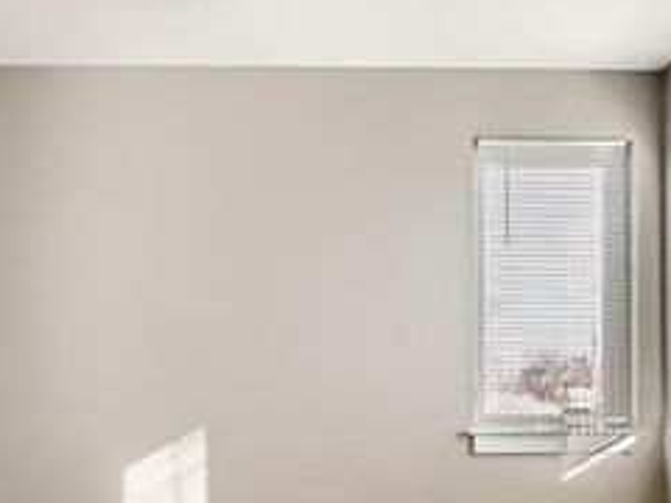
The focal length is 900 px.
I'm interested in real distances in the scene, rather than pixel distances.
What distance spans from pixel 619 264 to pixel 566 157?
0.55 meters

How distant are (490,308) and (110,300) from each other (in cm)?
173

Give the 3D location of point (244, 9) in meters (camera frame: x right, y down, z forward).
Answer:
(-0.33, -0.89, 3.60)

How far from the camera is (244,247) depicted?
13.6 feet

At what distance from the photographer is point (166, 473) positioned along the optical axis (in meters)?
4.01

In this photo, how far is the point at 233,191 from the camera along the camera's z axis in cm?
419

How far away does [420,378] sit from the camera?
13.2 feet

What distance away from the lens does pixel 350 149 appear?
4.20 metres

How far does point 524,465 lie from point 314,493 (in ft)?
3.17

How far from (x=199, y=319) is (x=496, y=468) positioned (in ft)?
4.95

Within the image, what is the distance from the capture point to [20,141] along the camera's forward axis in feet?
13.9

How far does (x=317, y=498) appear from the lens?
3.96 meters

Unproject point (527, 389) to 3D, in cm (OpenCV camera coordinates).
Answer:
(89, 64, 404)

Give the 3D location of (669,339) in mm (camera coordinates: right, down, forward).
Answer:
(1521, 405, 3974)

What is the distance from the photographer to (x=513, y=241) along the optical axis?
163 inches

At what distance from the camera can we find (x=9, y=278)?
414cm

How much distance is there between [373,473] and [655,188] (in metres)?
1.85

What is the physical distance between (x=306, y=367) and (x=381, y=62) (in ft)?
4.61
